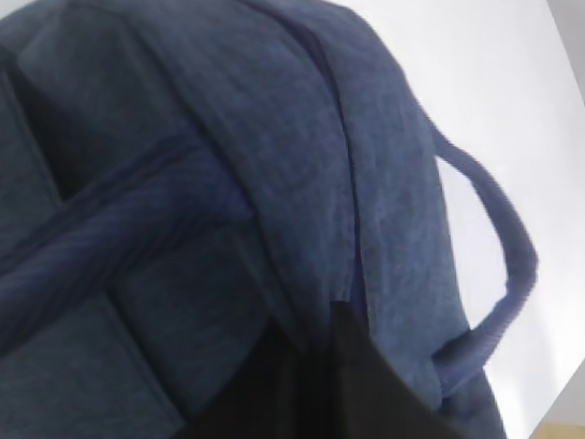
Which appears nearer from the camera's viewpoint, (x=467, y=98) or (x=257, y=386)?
(x=257, y=386)

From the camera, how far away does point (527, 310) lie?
50.1 centimetres

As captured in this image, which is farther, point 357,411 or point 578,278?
point 578,278

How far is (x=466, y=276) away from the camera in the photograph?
0.46m

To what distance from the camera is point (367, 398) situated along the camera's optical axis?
80mm

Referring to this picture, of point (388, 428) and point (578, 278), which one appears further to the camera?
point (578, 278)

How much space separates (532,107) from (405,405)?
576mm

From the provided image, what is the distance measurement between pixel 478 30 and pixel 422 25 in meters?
0.09

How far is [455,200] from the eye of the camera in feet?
1.52

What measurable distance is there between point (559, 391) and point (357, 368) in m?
0.51

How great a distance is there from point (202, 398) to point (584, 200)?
616 mm

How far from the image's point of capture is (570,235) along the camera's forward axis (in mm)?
575

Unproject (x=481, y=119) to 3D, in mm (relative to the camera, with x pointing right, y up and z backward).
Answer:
(184, 98, -511)

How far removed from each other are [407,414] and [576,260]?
57.8 centimetres

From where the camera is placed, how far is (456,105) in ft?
1.61

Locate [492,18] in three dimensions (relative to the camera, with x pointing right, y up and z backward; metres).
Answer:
(0.213, 0.214, -0.555)

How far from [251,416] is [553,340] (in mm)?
523

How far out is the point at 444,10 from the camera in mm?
505

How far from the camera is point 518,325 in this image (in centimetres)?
48.9

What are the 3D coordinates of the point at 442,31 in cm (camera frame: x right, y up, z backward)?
(14.3, 17.9, -49.6)

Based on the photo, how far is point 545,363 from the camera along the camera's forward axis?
0.51 meters
